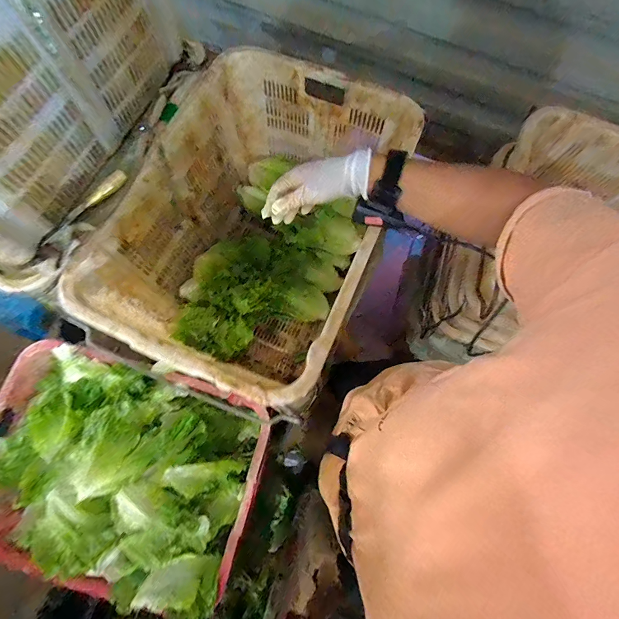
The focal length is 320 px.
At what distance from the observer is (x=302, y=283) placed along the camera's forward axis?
0.842 metres

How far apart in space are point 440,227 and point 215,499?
0.795 meters

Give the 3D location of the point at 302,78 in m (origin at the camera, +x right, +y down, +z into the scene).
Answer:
(-0.015, -0.511, 0.714)

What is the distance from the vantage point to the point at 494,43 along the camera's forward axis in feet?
2.393

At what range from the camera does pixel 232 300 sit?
73.8 centimetres

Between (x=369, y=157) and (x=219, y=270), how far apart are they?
0.447m

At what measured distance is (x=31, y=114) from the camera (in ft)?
1.507

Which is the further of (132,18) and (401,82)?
(401,82)

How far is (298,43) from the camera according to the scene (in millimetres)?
924

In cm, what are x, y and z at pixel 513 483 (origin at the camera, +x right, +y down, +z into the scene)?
(12.2, 10.3, 19.2)

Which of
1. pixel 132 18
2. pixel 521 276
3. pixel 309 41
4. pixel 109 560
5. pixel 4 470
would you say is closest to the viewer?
pixel 521 276

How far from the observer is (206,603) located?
69.7 centimetres

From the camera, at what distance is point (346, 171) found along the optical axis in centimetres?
38.5

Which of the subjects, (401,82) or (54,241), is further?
(401,82)

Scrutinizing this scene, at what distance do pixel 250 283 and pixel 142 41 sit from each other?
1.579 feet

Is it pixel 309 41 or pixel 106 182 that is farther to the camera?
pixel 309 41

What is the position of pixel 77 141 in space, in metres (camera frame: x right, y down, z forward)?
(-0.395, -0.286, 0.551)

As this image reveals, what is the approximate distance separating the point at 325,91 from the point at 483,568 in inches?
32.83

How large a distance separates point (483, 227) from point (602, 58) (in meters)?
0.658

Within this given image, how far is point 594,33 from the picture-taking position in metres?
0.623

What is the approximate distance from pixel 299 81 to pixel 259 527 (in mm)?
1415

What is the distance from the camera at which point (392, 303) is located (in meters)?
1.135

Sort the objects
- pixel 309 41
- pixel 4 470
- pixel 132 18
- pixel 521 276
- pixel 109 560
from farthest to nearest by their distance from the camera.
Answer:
1. pixel 309 41
2. pixel 4 470
3. pixel 109 560
4. pixel 132 18
5. pixel 521 276
